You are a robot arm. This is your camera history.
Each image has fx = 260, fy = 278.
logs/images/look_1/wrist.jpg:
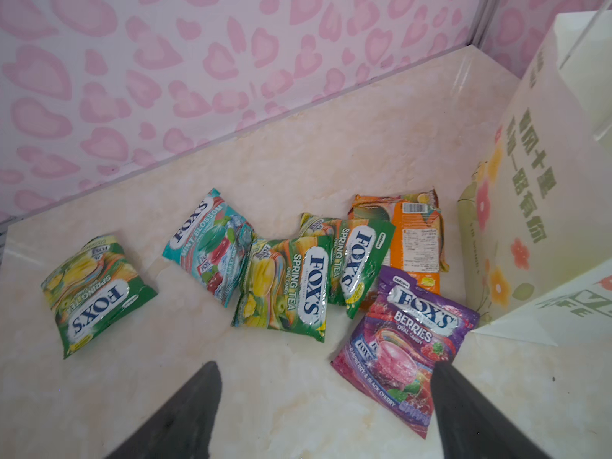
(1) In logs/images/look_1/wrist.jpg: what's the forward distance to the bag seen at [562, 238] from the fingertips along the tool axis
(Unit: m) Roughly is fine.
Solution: around 0.11 meters
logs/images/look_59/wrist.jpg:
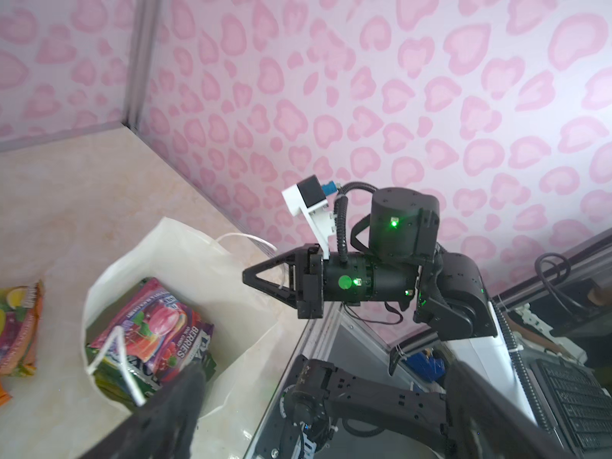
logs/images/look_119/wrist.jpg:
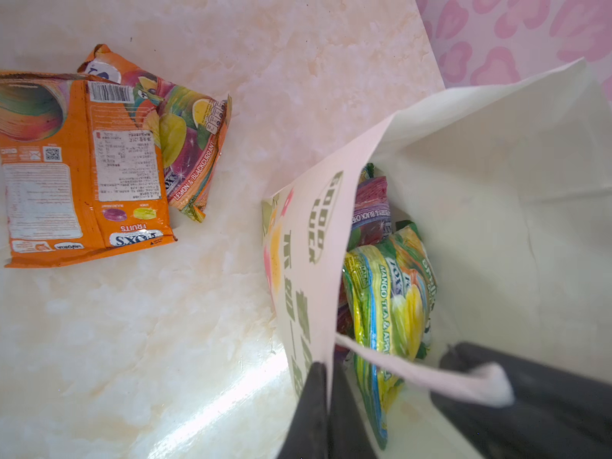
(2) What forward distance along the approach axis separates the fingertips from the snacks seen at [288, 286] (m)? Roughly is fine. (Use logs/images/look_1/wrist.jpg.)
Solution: around 0.22 meters
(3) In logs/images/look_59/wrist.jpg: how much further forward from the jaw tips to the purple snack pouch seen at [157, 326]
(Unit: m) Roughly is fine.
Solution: around 0.21 meters
